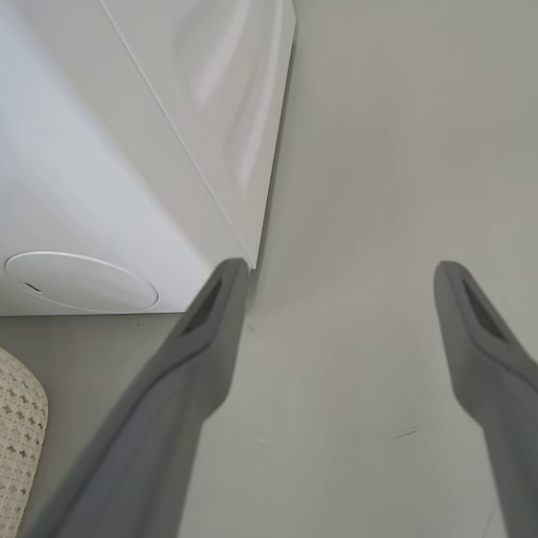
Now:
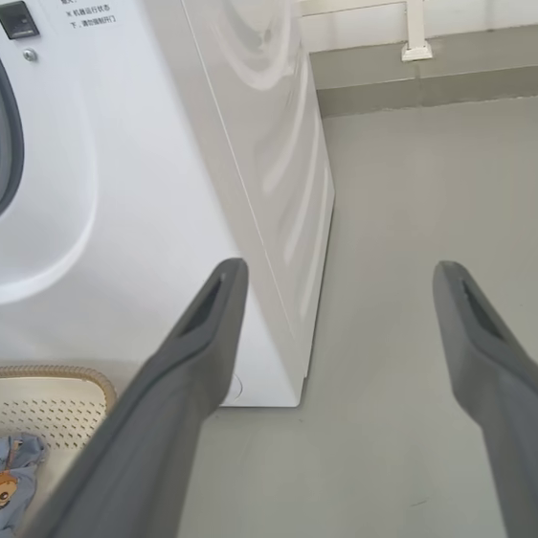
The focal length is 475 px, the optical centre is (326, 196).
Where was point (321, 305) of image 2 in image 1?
[274, 170]
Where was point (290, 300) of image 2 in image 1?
[212, 166]
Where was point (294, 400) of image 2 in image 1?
hidden
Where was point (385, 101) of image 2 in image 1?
out of view
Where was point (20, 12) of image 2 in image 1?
out of view
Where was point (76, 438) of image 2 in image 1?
out of view
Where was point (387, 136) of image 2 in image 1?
out of view
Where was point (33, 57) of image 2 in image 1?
out of view
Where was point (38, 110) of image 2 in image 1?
out of view
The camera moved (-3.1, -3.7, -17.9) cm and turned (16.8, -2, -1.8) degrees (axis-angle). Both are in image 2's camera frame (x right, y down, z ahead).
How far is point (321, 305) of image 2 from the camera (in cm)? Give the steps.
Same point in image 1: (274, 170)
Lens distortion: small
With the camera's turn undone = (274, 170) rotated by (-16.8, 2, 1.8) degrees = (288, 310)
Disparity in x = 288 - 321 = -33 px
Pixels from centre = 288 - 326 = -38 px
Depth = (focal length · move right - pixels from centre · move ahead) / disparity = (475 · (-3.1) - (-38) · (-17.9)) / (-33) = (-1472.5 - 680.2) / (-33) = -2152.7 / (-33) = 65.2 cm
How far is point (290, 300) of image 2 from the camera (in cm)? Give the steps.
Same point in image 1: (212, 166)
Lens distortion: small
With the camera's turn undone = (212, 166) rotated by (-16.8, 2, 1.8) degrees = (226, 304)
Disparity in x = 226 - 290 = -64 px
Pixels from centre = 226 - 326 = -100 px
Depth = (focal length · move right - pixels from centre · move ahead) / disparity = (475 · (-3.1) - (-100) · (-17.9)) / (-64) = (-1472.5 - 1790) / (-64) = -3262.5 / (-64) = 51.0 cm
